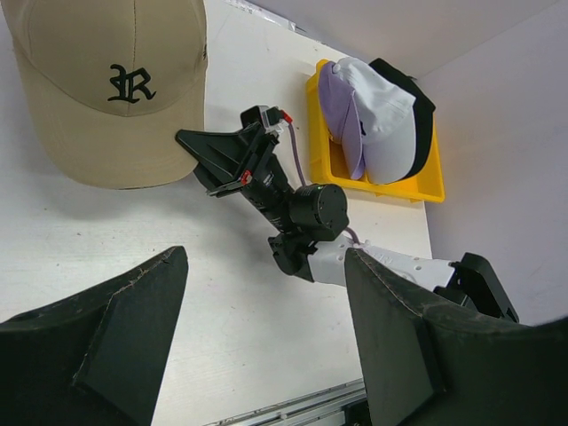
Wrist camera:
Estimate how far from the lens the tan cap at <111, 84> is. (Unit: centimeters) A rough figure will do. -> 32
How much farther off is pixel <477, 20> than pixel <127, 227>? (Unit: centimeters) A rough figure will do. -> 29
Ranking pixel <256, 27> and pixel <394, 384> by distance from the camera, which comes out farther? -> pixel <256, 27>
